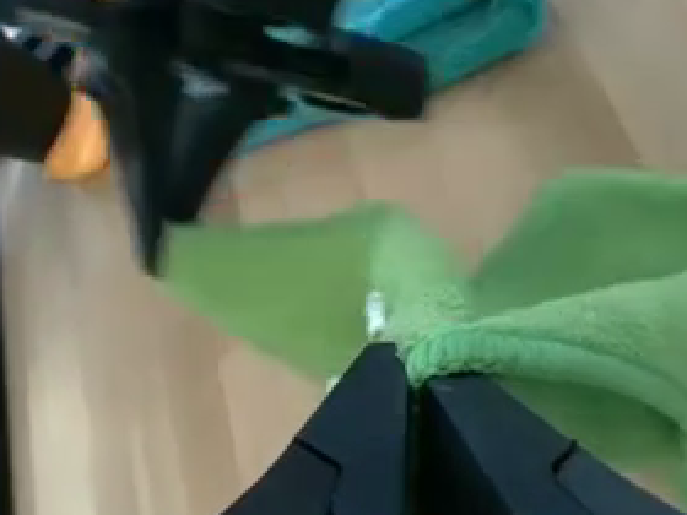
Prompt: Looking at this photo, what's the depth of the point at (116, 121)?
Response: 287 mm.

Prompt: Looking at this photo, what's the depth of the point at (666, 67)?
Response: 368 mm.

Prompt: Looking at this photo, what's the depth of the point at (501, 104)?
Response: 422 mm.

